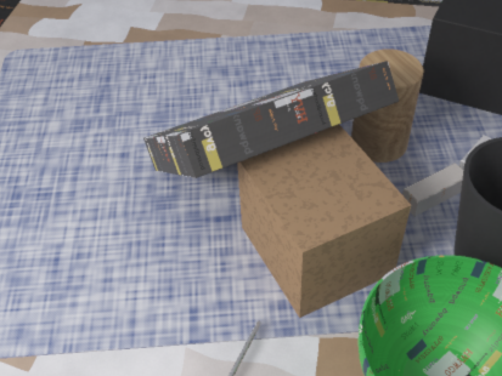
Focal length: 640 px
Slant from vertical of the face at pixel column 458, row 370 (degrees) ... 90
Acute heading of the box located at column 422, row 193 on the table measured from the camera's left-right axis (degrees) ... 30
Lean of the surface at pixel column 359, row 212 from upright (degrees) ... 90
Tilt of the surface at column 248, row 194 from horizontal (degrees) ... 90
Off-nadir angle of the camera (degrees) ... 42
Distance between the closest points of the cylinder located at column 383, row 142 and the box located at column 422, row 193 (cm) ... 3.9
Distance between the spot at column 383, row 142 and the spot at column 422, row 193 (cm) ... 5.6
